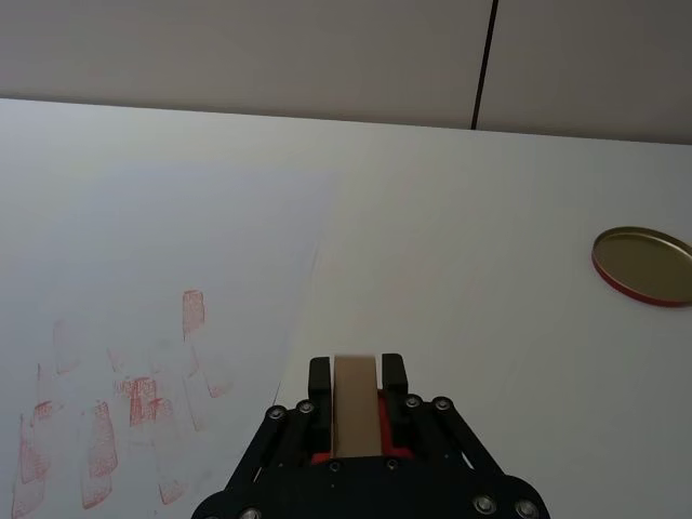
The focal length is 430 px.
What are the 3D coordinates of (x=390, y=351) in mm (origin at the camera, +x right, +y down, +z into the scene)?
(26, 52, 241)

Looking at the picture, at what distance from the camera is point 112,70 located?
437mm

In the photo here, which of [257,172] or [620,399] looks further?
[257,172]

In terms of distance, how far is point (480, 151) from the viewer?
0.37 meters

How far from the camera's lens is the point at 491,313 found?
25.6cm

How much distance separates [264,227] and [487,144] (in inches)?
8.34

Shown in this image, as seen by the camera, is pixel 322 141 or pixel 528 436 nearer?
pixel 528 436

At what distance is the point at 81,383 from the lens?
0.23 metres

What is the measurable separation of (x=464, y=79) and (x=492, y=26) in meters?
0.05

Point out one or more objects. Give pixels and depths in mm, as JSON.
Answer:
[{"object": "stamp", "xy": [355, 402], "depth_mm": 155}]

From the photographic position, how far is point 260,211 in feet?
1.09

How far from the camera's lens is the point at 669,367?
0.23 metres

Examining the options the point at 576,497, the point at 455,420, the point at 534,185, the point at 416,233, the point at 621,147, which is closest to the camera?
the point at 455,420

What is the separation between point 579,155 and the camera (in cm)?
36.1

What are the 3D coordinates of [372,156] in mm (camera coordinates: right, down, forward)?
(24, -91, 374)

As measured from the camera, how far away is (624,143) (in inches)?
14.49

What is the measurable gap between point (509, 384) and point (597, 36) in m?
0.28

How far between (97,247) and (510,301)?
0.29 meters
